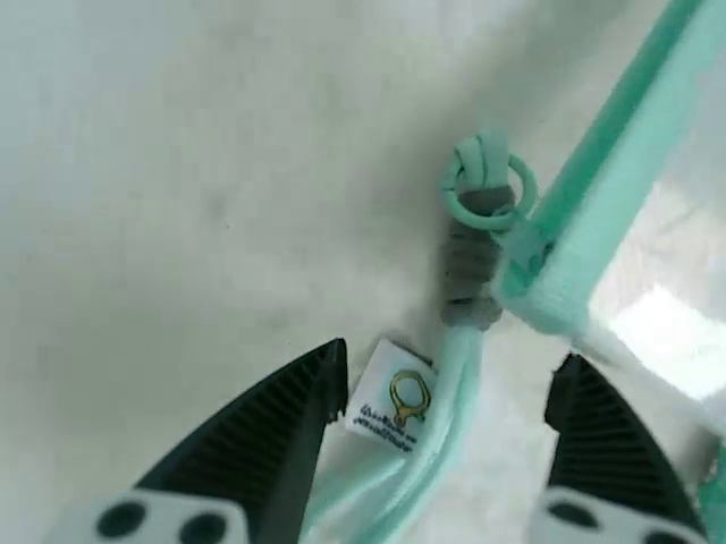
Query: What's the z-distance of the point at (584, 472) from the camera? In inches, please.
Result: ~3.5 inches
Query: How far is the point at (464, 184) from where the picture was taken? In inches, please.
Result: ~5.6 inches
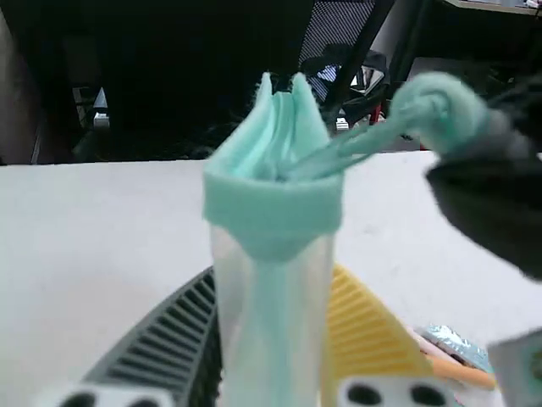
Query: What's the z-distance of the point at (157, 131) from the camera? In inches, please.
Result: ~27.2 inches
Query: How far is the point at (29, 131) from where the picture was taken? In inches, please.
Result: ~45.5 inches
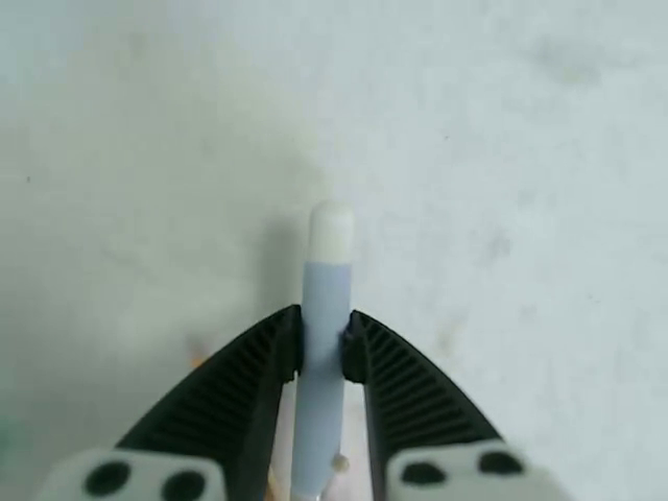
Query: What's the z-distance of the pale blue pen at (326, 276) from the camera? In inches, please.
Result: ~5.1 inches
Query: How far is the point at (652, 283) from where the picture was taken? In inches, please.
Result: ~5.9 inches
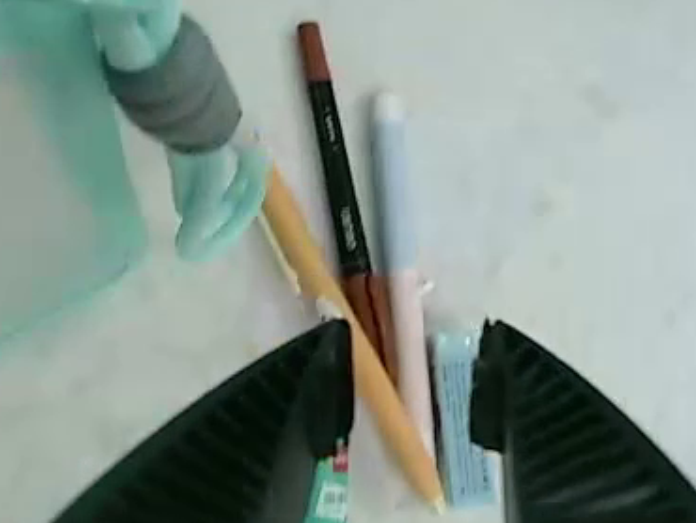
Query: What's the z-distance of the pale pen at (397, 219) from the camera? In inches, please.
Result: ~12.7 inches
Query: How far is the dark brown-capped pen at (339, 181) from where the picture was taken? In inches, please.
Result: ~12.7 inches
